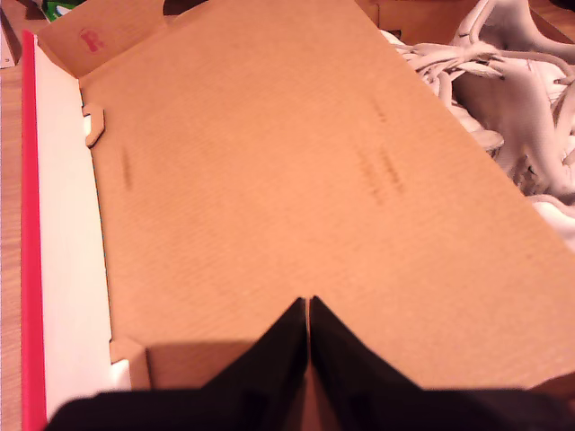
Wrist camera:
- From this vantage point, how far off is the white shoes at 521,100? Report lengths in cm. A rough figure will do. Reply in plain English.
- Looking through the camera, the white shoes at 521,100 is about 26 cm away.
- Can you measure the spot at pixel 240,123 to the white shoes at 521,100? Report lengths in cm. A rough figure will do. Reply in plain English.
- The real-world distance between the spot at pixel 240,123 and the white shoes at 521,100 is approximately 18 cm.
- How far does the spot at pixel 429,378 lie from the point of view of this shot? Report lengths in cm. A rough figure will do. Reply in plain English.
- The distance from the camera to the spot at pixel 429,378 is 15 cm.
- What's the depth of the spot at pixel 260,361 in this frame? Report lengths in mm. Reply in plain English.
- In camera coordinates, the spot at pixel 260,361 has a depth of 89 mm.
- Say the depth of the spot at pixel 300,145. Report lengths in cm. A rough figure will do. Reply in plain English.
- The spot at pixel 300,145 appears at a camera distance of 22 cm.
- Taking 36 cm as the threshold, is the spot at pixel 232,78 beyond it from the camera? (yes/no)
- no
